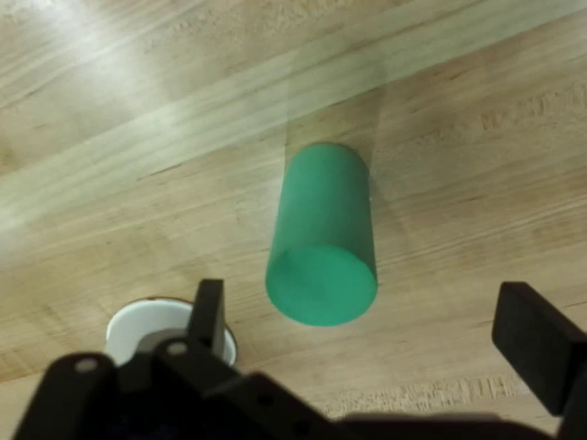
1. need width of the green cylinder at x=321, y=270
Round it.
~3 cm
